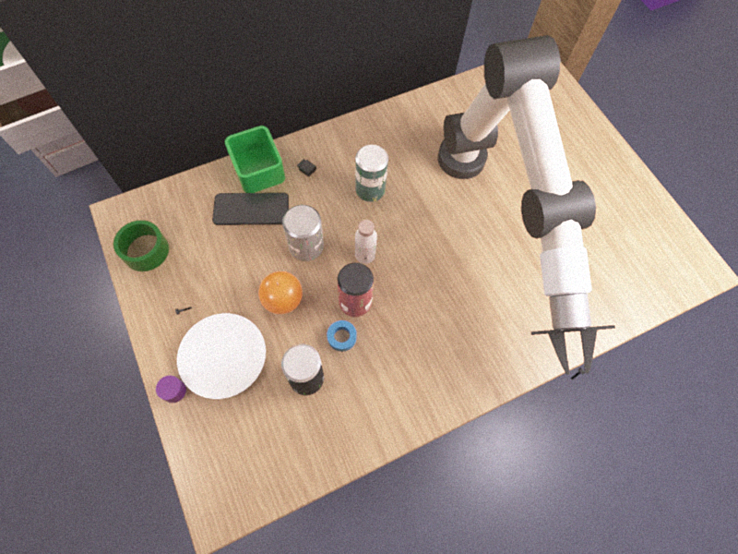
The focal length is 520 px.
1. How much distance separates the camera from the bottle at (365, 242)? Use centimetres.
~99.9 cm
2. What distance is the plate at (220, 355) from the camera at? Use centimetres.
~99.0 cm
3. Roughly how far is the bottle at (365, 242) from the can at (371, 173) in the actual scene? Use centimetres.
~14.7 cm
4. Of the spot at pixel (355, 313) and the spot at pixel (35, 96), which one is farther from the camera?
the spot at pixel (35, 96)
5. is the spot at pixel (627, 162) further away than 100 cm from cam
yes
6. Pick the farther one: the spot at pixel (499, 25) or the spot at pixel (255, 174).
the spot at pixel (499, 25)
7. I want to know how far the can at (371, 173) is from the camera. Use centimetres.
~103.8 cm
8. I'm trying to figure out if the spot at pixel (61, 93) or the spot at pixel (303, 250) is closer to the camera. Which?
the spot at pixel (303, 250)
